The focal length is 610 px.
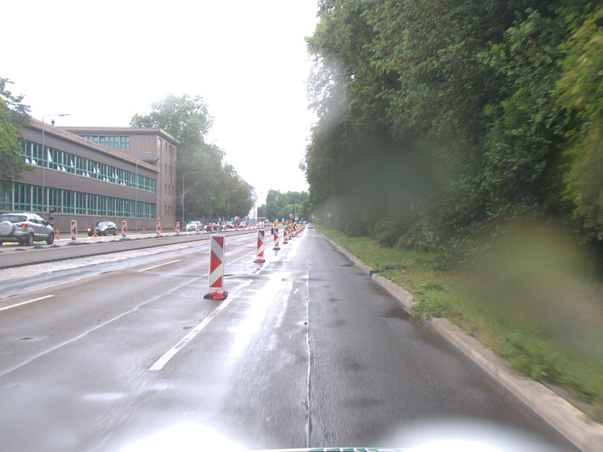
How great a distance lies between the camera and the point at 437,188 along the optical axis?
14.7 m

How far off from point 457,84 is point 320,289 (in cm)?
576

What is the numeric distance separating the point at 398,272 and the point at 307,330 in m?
8.51

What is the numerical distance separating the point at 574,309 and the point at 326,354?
4870 millimetres

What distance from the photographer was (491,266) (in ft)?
47.2

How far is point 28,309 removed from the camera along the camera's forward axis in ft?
34.6

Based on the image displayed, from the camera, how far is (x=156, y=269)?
19.1m

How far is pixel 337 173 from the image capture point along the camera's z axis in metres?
63.0

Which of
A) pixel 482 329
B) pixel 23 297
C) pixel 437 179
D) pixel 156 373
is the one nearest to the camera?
pixel 156 373

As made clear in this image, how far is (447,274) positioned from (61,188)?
58890mm

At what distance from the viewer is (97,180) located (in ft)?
251

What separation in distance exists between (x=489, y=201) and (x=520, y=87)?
8.86ft

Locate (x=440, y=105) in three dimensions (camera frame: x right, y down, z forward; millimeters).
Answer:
(3758, -3096, 16275)

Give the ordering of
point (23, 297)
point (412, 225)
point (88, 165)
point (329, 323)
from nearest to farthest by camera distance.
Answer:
point (329, 323), point (23, 297), point (412, 225), point (88, 165)

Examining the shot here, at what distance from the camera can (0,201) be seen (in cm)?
5337

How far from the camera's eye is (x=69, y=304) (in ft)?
36.8

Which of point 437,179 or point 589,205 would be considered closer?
point 589,205

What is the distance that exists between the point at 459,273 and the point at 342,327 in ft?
23.6

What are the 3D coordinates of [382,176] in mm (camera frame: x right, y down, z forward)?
(4112, -2362, 30610)

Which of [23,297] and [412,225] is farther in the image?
[412,225]

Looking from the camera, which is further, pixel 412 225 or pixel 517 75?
pixel 412 225

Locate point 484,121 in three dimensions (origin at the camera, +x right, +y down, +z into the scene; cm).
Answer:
(467, -255, 1533)

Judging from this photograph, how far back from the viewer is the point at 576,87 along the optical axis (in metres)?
8.25
